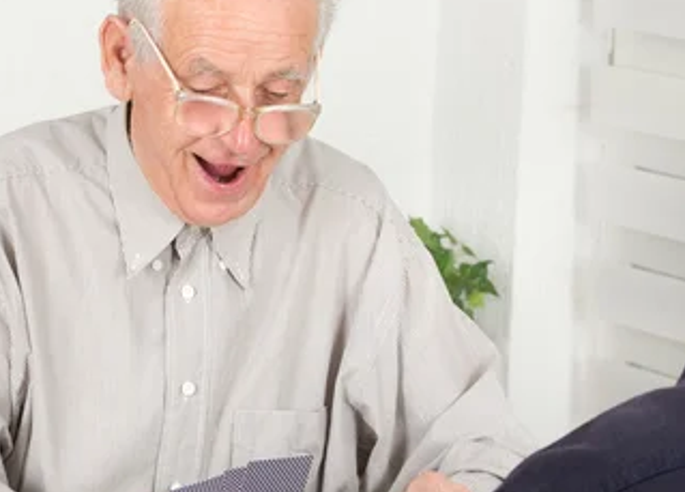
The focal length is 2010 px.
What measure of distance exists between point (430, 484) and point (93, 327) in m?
0.47

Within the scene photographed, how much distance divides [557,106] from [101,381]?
1.99 m

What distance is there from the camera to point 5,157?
254cm

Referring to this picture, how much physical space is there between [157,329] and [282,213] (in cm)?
25

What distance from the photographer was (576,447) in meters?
1.31

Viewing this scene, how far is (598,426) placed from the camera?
1337 millimetres

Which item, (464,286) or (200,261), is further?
(464,286)

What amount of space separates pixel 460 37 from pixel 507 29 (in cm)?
24

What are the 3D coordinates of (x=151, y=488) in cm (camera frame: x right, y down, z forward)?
(-24, 30, 248)

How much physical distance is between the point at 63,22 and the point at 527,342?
3.96ft

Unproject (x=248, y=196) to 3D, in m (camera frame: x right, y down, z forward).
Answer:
(-0.12, -0.06, 2.48)

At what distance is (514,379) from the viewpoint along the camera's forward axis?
14.2ft

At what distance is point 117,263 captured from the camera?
2.51 metres

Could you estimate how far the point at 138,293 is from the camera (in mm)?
2511

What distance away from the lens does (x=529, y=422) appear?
4.33 m

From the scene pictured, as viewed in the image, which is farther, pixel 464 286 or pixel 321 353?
pixel 464 286

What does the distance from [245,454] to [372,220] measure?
0.38m

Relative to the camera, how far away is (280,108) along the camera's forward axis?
7.96 ft

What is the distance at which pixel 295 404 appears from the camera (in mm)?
2563

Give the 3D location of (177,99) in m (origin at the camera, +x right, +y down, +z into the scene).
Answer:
(-0.20, -0.18, 2.42)

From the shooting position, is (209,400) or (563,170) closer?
(209,400)
